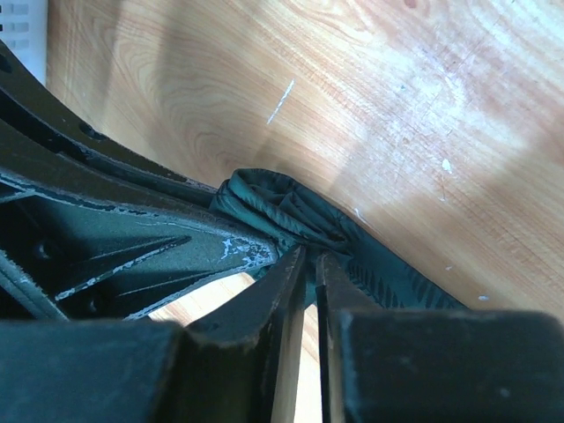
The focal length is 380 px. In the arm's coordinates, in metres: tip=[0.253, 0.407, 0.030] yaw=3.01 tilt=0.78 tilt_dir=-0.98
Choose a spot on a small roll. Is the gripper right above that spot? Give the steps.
Small roll: at (273, 204)
Spot straight below the gripper: (310, 255)
Gap right in the image ≈ -0.017 m
Gap up in the image ≈ 0.019 m
Image right, in the arm's axes = (cos(yaw), sin(yaw)) = (cos(3.01), sin(3.01)) = (-0.991, 0.131)
Image up, in the arm's axes = (-sin(yaw), cos(yaw)) = (-0.131, -0.991)
Move = gap right × image right + gap up × image up = -0.017 × (-0.991, 0.131) + 0.019 × (-0.131, -0.991) = (0.014, -0.021) m
Target = tip + move = (0.253, 0.407) + (0.014, -0.021) = (0.267, 0.386) m
Length of the move = √(0.014² + (-0.021)²) = 0.025 m
Lined up (within 0.02 m)? 0.025 ≥ 0.02, so no
